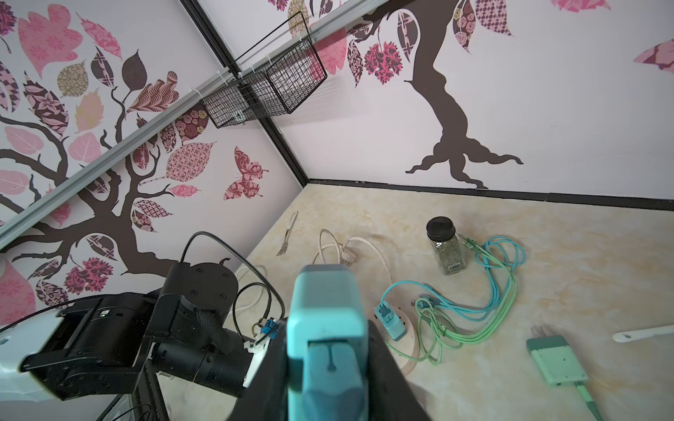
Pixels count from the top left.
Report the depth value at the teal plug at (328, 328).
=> I'd estimate 71 millimetres.
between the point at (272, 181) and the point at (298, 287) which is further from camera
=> The point at (272, 181) is farther.
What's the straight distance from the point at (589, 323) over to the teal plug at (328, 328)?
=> The distance is about 435 millimetres.
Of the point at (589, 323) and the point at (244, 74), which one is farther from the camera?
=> My answer is the point at (244, 74).
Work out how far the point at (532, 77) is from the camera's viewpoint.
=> The camera is 388 millimetres from the point at (532, 77).
